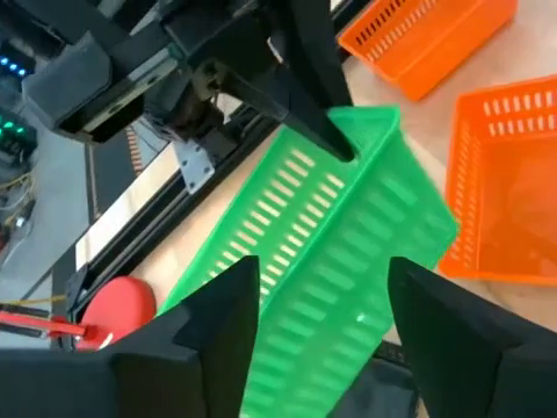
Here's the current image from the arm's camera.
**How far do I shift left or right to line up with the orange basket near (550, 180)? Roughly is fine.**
Around 19 centimeters right.

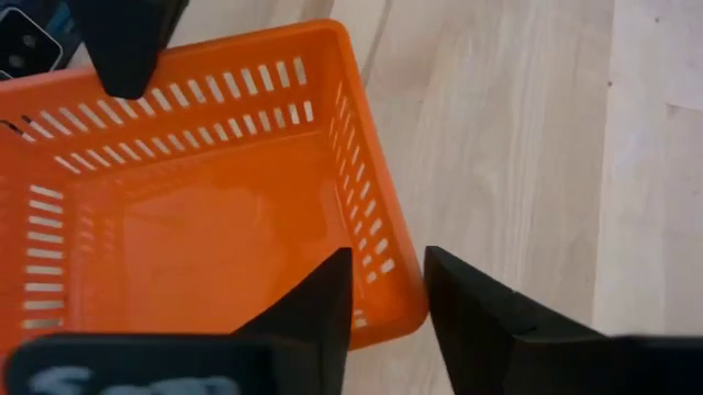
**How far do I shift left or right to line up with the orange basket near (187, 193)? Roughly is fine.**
Around 9 centimeters left.

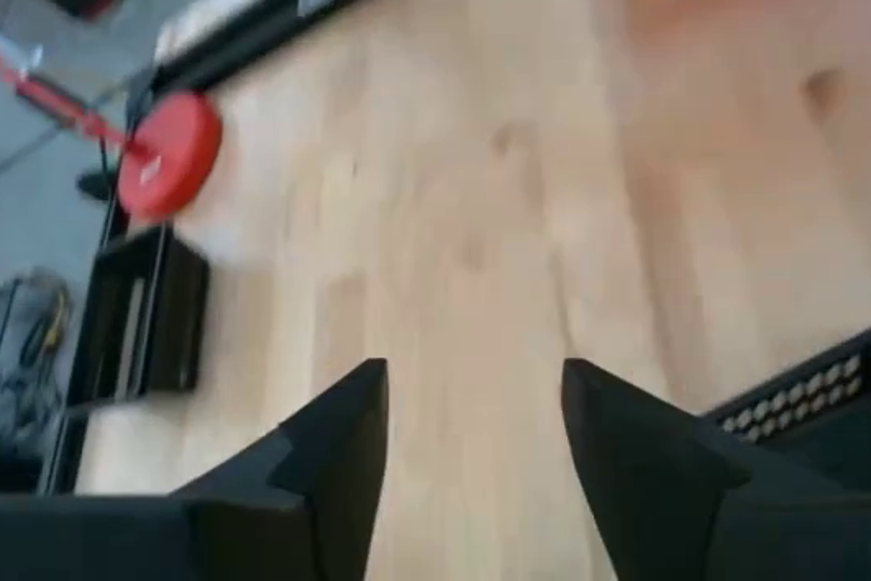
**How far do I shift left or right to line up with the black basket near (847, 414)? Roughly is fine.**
Around 17 centimeters right.

